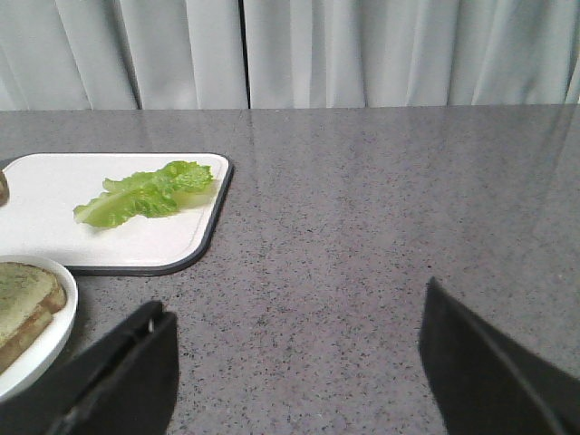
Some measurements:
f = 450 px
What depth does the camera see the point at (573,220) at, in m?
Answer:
0.480 meters
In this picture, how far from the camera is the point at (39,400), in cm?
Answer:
7.2 centimeters
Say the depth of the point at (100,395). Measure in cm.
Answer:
7.6 centimeters
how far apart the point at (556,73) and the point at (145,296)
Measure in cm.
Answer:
71.0 centimeters
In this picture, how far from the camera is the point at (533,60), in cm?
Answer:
72.5 centimeters
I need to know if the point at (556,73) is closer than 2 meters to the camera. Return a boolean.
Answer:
true
